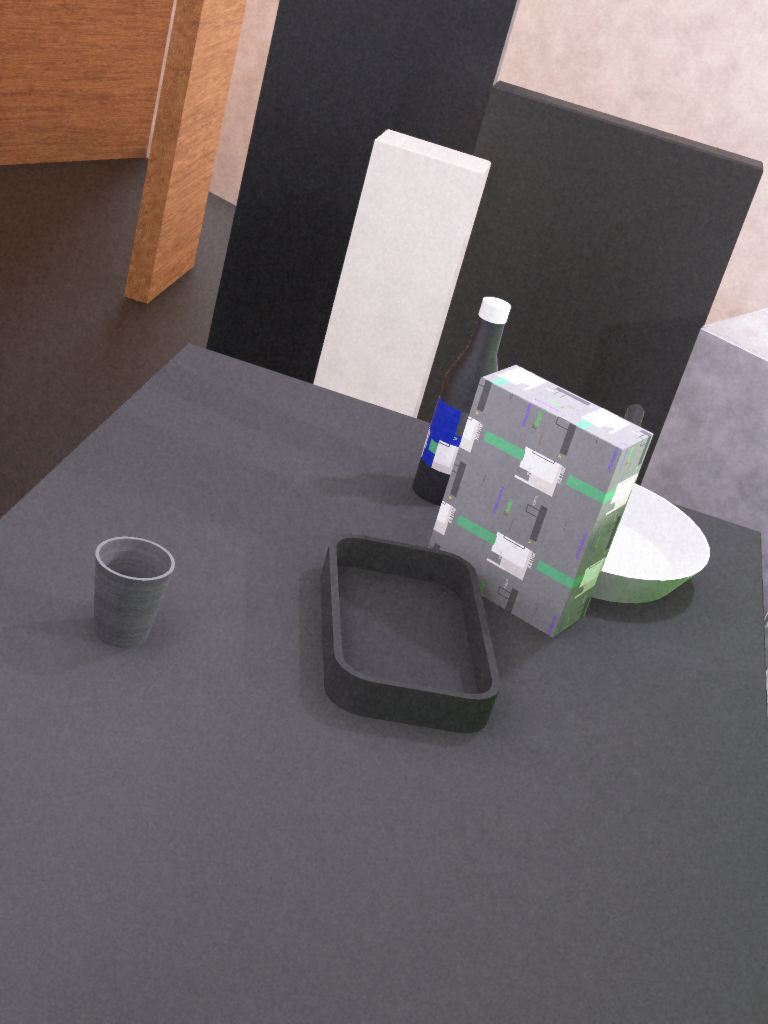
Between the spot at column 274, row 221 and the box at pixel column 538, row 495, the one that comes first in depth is the box at pixel column 538, row 495.
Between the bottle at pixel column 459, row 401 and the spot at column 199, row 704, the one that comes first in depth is the spot at column 199, row 704.
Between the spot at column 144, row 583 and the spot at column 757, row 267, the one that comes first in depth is the spot at column 144, row 583.
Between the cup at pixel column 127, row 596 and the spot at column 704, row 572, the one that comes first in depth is the cup at pixel column 127, row 596.
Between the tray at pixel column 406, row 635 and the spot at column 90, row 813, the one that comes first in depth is the spot at column 90, row 813.
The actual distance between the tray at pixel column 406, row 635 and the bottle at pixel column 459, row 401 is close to 0.31 metres.
